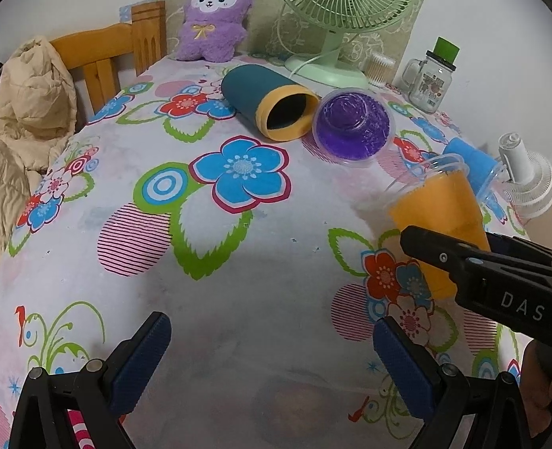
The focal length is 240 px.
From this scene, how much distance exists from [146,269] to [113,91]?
0.599m

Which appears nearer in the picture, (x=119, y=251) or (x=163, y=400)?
(x=163, y=400)

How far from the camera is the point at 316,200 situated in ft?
0.632

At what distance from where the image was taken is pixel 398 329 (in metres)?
0.090

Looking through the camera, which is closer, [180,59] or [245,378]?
[245,378]

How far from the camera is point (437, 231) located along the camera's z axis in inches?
5.22

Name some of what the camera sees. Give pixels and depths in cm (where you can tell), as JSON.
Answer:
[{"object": "cup", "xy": [440, 221], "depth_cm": 13.2}, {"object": "beige jacket", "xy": [10, 134]}]

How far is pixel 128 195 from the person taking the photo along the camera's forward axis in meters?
0.168

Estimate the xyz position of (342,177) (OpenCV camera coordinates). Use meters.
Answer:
(0.061, -0.043, 0.216)

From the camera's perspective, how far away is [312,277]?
0.151 metres

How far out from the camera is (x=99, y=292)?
0.120 meters

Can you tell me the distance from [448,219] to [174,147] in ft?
0.760

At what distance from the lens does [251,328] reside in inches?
4.97

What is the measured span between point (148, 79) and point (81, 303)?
373mm

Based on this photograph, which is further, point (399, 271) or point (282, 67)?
point (282, 67)

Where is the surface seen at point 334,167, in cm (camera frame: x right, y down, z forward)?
(5.5, -5.5, 22.4)

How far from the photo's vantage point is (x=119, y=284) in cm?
12.6

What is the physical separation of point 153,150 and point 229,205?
0.341 ft
